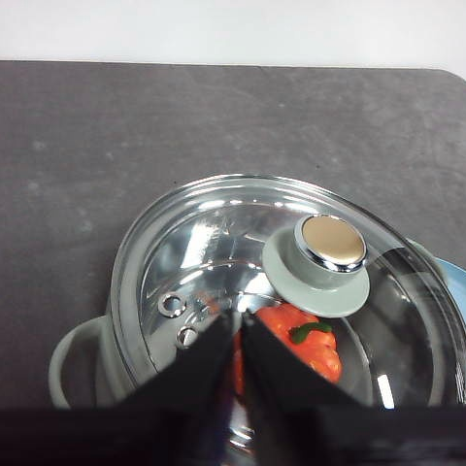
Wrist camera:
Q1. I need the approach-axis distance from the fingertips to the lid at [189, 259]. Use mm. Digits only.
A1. 183

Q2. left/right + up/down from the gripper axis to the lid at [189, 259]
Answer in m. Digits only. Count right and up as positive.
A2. [-0.035, -0.060]

